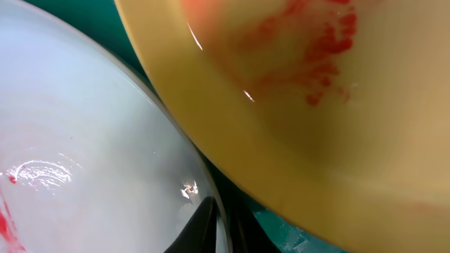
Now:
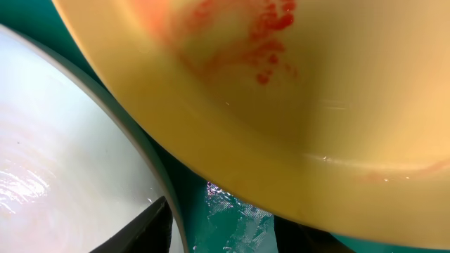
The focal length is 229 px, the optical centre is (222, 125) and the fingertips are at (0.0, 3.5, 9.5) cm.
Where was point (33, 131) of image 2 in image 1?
[85, 128]
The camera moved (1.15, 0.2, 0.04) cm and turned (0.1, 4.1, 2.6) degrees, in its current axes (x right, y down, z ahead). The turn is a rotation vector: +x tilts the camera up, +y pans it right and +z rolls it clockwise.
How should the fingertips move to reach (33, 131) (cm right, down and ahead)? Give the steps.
Match in image 1: (85, 128)
Lens distortion: small
Corrected for the turn = (85, 128) rotated by (-0.1, -4.1, -2.6) degrees = (62, 135)
Shift in x = 62 - 33 = 29 px
Pixels from centre = 62 - 222 = -160 px
Depth = (focal length × move right - pixels from centre × move ahead) / shift = (229 × 1.15 - (-160) × 0.04) / 29 = (263.35 - (-6.4)) / 29 = 269.75 / 29 = 9.3 cm
Right of the camera = (x - centre x) × depth / focal length = (33 - 222) × 9.3 / 229 = -7.7 cm
Down from the camera = (y - centre y) × depth / focal length = (131 - 125) × 9.3 / 229 = 0.2 cm
Offset = (right, down, depth) - fingertips = (-7.7, 0.2, 9.3) - (0.0, 3.5, 9.5) = (-7.7, -3.3, -0.2) cm
Would closing now pinch that exact spot? no
